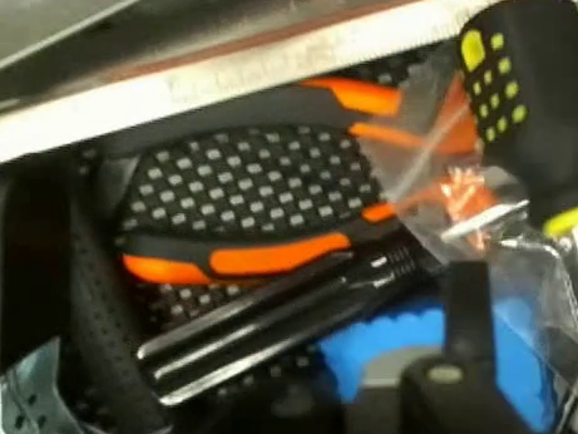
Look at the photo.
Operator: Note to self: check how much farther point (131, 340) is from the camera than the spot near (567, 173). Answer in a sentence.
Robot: How much farther point (131, 340) is than the spot near (567, 173) from the camera: 71 millimeters.
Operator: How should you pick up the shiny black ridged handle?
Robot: Grip across its narrow middle and lift gently.
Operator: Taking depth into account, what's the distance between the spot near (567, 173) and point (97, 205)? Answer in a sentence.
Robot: The distance separating the spot near (567, 173) and point (97, 205) is roughly 130 millimeters.
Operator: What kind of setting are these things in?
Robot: They are packed together in a cluttered pile, like the inside of a drawer or toolbox.
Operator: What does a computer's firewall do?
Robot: Filters network traffic to block unwanted connections.
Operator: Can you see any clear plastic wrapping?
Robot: Yes, there is some crinkled clear plastic on the right side.
